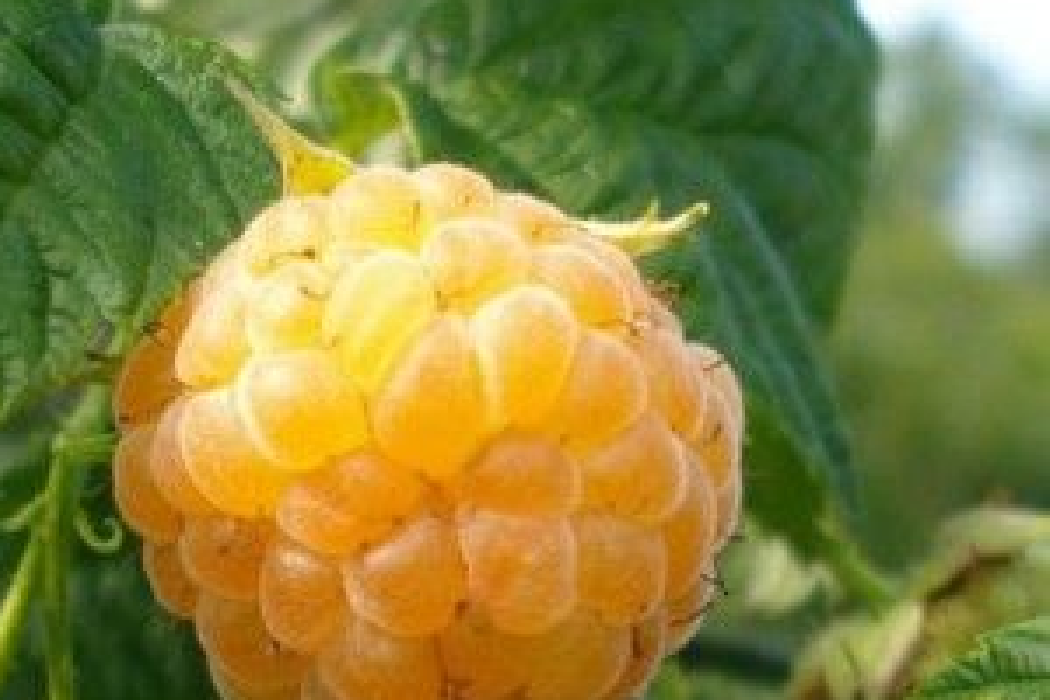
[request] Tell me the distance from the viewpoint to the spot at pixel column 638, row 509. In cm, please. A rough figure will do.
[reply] ~16cm.
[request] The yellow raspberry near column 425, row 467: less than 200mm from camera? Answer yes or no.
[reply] Yes.
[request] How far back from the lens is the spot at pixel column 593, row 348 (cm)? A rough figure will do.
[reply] ~16cm.
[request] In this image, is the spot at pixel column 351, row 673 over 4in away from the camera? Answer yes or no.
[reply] Yes.
